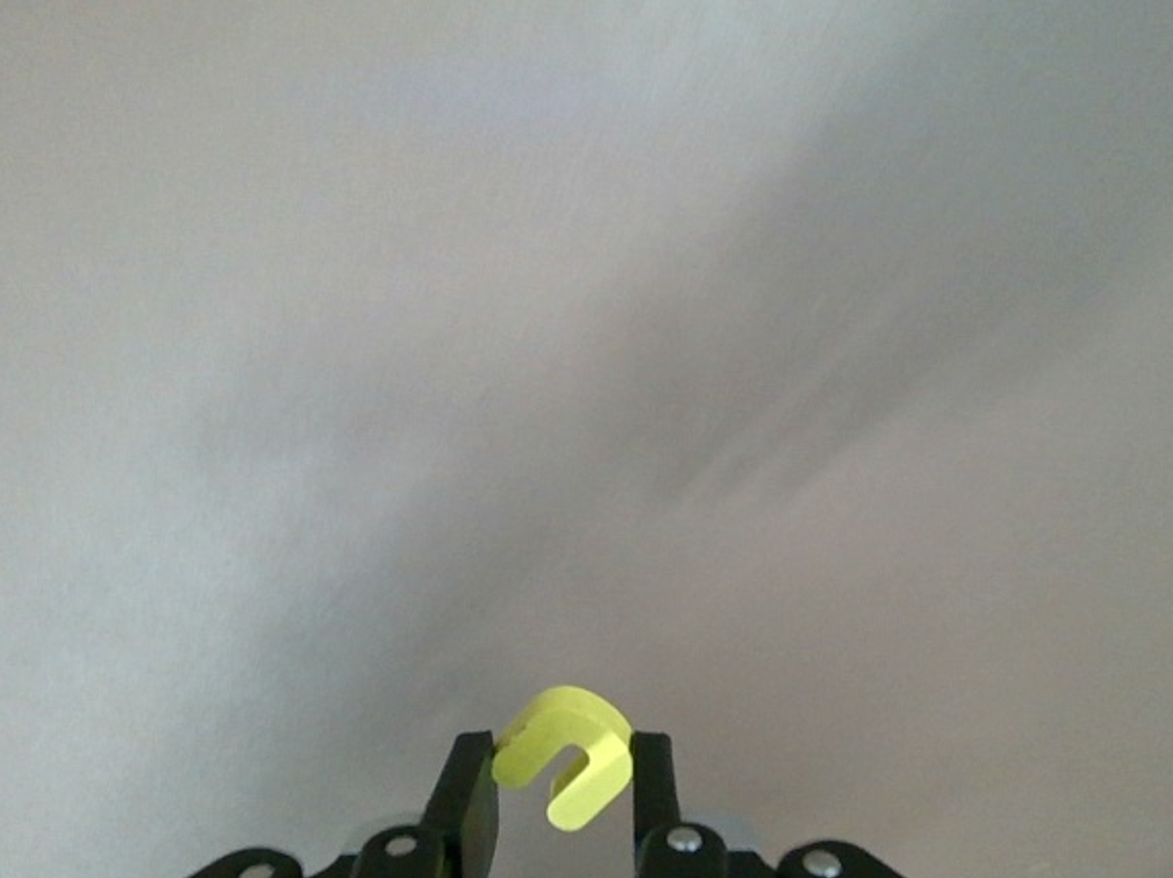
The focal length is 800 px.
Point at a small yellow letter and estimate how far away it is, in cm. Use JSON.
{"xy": [563, 740], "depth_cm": 14.9}
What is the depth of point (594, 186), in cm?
21.6
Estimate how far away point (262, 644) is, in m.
0.26
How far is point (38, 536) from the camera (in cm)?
24.5
